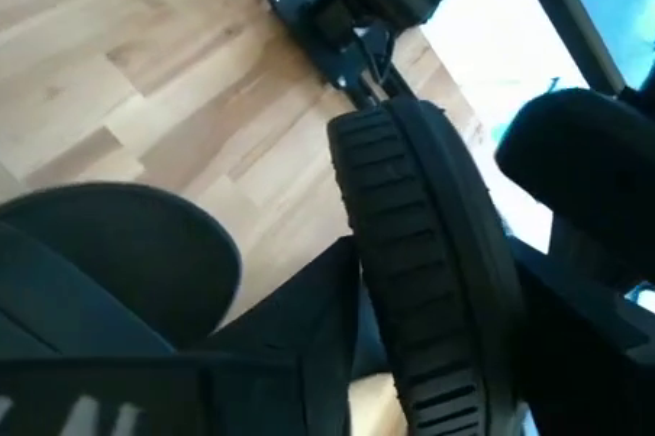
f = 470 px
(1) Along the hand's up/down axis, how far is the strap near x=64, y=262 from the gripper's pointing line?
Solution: 1 in down
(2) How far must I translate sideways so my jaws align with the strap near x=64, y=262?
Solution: 5 in left
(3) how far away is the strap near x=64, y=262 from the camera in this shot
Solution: 6 in
